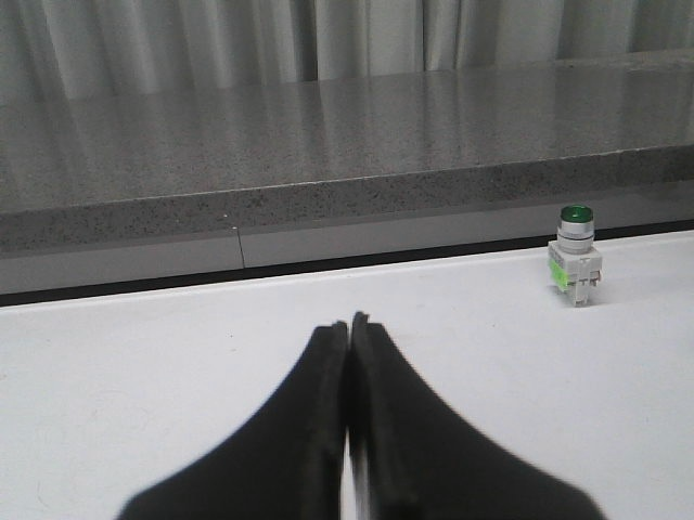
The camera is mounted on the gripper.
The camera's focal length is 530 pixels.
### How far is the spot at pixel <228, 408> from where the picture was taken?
about 37.1 cm

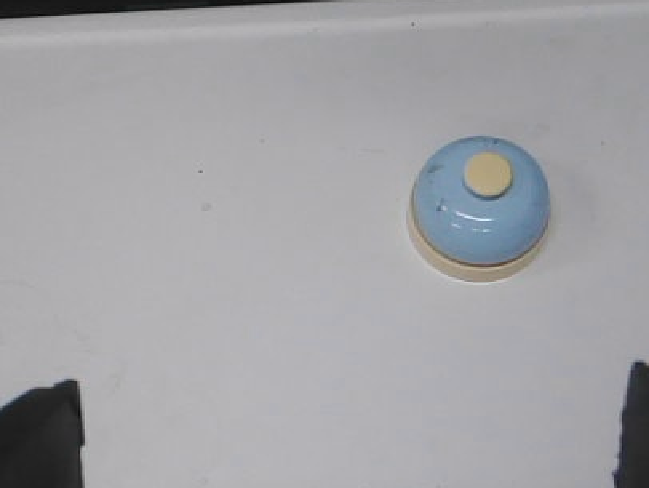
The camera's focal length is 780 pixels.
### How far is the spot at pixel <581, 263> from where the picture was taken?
about 34.8 cm

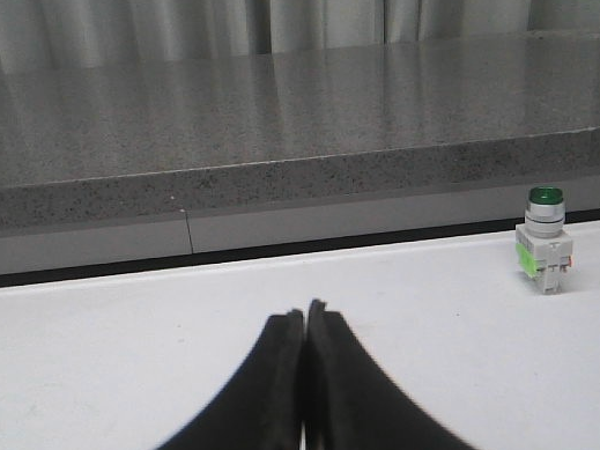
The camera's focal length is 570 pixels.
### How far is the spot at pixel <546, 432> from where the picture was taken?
about 33.0 cm

